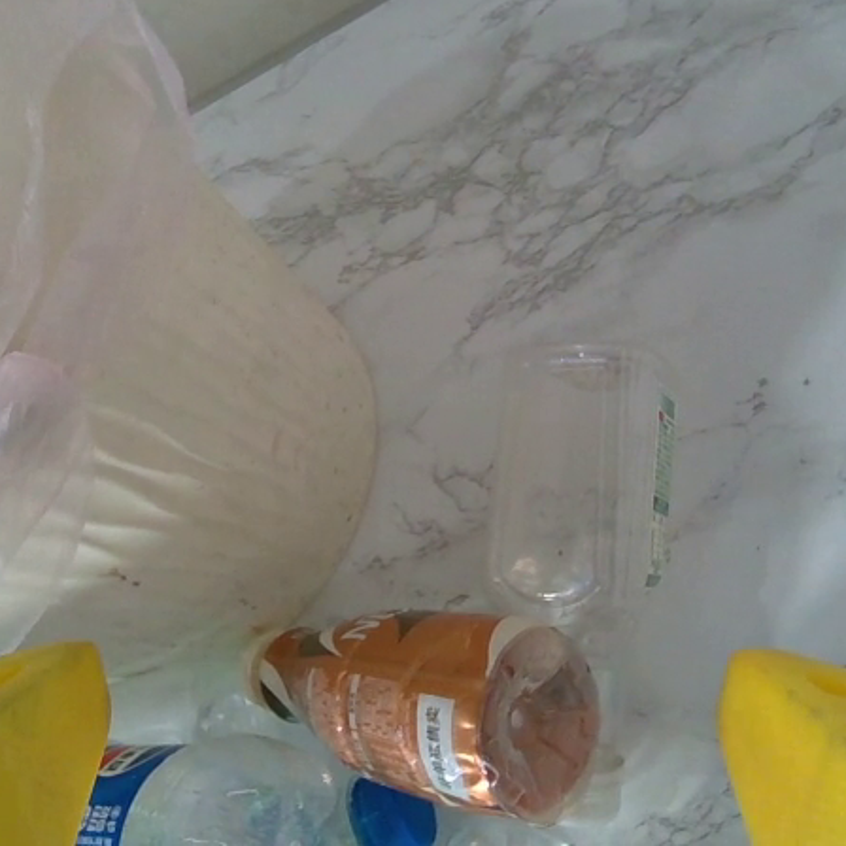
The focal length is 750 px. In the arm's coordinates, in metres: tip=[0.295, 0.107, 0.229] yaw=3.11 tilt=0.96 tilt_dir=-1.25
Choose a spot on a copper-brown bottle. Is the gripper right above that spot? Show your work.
Copper-brown bottle: at (439, 716)
Where the gripper would land: (674, 733)
Gap right in the image ≈ -0.047 m
Gap up in the image ≈ 0.002 m
Image right, in the arm's axes = (cos(yaw), sin(yaw)) = (cos(3.11), sin(3.11)) = (-1.000, 0.032)
Image up, in the arm's axes = (-sin(yaw), cos(yaw)) = (-0.032, -1.000)
Move = gap right · image right + gap up · image up = -0.047 · (-1.000, 0.032) + 0.002 · (-0.032, -1.000) = (0.047, -0.004) m
Goal = tip + move = (0.295, 0.107) + (0.047, -0.004) = (0.342, 0.103) m
Length of the move = √(0.047² + (-0.004)²) = 0.047 m
Lined up (within 0.02 m)? 0.047 ≥ 0.02, so no
